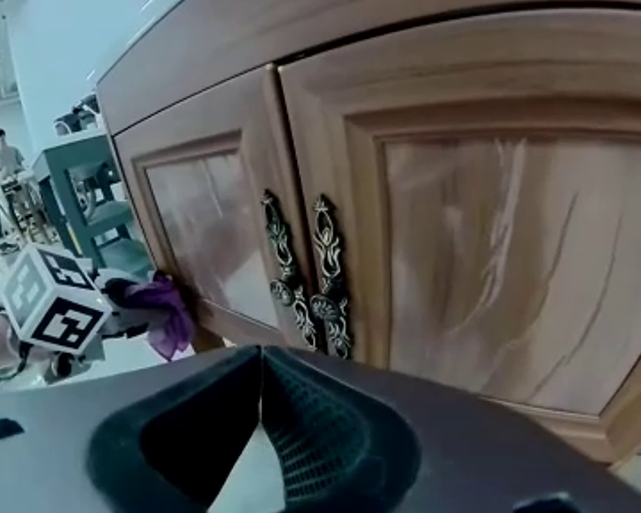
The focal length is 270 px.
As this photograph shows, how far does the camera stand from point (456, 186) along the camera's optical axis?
0.129m

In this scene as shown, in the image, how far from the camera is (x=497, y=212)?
0.415 ft

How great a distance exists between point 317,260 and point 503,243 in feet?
0.366

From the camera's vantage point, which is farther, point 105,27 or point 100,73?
point 105,27

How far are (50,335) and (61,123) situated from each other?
10.051 ft

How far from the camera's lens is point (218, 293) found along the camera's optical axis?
29.9 centimetres

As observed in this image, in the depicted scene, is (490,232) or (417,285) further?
(417,285)

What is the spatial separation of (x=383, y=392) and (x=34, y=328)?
0.259m

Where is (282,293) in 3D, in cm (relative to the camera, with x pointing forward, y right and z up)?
(19.6, -2.7, -2.7)

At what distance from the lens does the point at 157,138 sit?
21.2 centimetres

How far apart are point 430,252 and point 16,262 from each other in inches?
13.01

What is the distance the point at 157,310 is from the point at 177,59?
28.4cm

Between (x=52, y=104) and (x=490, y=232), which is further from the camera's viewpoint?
(x=52, y=104)

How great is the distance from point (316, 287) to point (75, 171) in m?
0.971

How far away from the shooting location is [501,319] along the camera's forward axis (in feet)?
0.501

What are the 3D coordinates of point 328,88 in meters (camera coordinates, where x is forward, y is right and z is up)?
(0.125, 0.007, 0.086)

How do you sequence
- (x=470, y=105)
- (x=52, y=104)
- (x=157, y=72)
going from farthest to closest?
(x=52, y=104)
(x=157, y=72)
(x=470, y=105)

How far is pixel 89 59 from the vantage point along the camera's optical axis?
1.886 meters

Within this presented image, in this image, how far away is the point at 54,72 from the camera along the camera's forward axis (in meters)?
1.545

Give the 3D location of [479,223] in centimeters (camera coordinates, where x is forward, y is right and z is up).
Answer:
(13.3, 8.3, 1.5)

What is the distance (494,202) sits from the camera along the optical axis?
125 millimetres

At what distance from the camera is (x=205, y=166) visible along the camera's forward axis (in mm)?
208

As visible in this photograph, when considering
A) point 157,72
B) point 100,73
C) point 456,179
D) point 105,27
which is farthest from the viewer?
point 105,27
